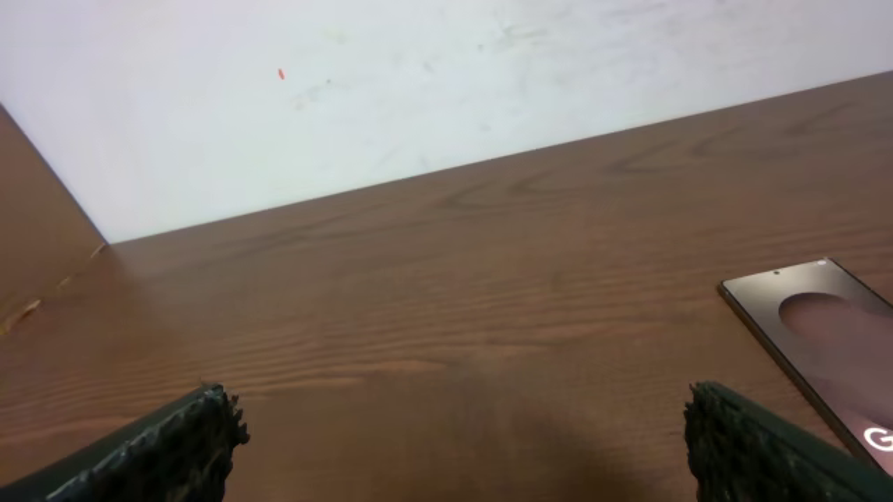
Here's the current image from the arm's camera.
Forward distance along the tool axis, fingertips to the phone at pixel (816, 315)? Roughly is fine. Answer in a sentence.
Ignoring sideways offset, the phone at pixel (816, 315) is ahead of the fingertips along the approach axis by 6 inches.
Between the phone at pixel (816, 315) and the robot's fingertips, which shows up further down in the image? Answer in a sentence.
The robot's fingertips are further down in the image.
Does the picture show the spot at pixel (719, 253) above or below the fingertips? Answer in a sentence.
In the picture, the spot at pixel (719, 253) is above the fingertips.
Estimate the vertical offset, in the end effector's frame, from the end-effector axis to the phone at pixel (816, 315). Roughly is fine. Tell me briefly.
Move the gripper 3 inches down.
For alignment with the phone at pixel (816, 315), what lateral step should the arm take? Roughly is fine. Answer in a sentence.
To be in line with the phone at pixel (816, 315), the fingertips should slide 9 inches to the right.
